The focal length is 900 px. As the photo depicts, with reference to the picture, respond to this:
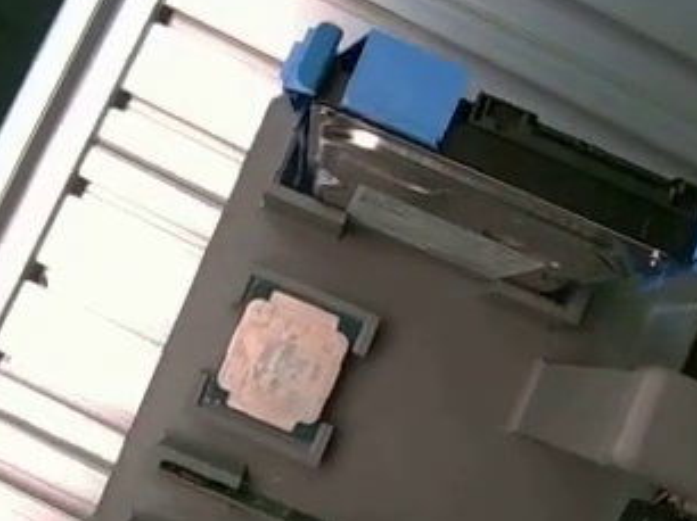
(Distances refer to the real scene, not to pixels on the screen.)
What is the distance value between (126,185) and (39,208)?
0.037 metres

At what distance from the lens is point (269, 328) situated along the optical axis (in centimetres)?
34.7

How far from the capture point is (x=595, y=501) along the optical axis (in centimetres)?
36.0

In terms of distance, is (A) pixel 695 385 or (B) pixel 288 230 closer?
(A) pixel 695 385

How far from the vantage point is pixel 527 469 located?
361 millimetres

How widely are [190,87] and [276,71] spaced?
0.037 m

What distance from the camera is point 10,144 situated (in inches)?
14.52

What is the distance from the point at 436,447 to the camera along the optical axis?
359mm

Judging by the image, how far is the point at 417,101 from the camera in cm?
21.8

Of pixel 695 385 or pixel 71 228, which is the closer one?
pixel 695 385

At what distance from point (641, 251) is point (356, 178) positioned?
0.083 metres

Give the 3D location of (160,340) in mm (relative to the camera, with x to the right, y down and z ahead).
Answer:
(-78, 33, 367)

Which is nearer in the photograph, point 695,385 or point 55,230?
point 695,385

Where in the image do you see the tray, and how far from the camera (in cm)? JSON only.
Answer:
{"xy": [458, 351], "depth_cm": 36.3}

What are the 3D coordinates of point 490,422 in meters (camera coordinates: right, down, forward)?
(0.057, 0.066, 0.362)

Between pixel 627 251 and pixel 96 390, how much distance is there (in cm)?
22.7

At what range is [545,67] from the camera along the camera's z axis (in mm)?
385

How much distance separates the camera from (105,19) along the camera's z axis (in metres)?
0.380
